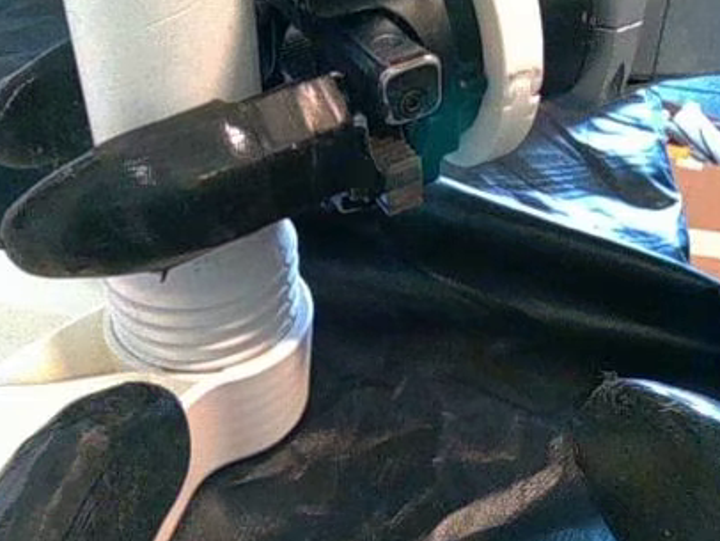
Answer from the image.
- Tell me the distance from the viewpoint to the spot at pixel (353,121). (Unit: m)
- Around 0.129 m.
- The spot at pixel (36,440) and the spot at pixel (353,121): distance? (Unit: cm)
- Around 7.7 cm.
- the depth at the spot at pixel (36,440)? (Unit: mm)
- Around 77 mm.
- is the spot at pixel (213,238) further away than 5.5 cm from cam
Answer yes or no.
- Yes.
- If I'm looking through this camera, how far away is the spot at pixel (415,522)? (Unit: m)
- Around 0.182 m.
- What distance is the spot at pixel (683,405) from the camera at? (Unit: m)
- Around 0.083 m.
